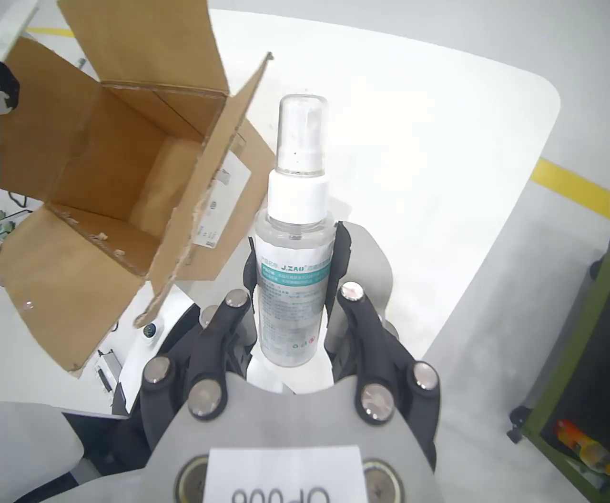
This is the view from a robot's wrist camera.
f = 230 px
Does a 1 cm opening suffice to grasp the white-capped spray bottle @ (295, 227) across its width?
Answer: No.
